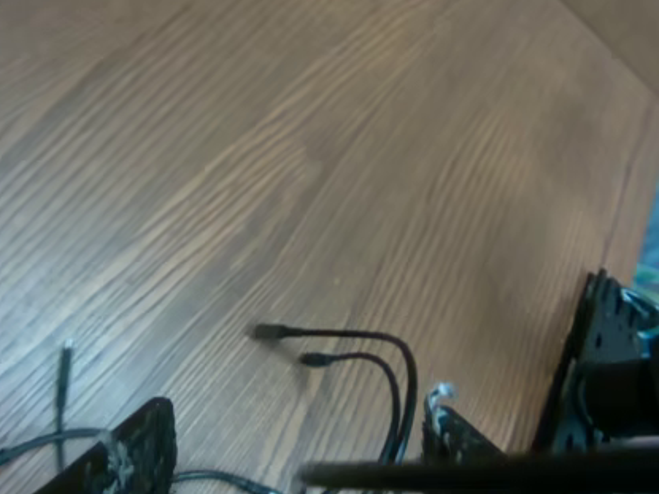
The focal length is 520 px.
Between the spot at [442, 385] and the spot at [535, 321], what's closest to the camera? the spot at [442, 385]
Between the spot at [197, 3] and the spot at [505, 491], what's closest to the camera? the spot at [505, 491]
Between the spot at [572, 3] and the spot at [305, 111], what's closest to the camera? the spot at [305, 111]
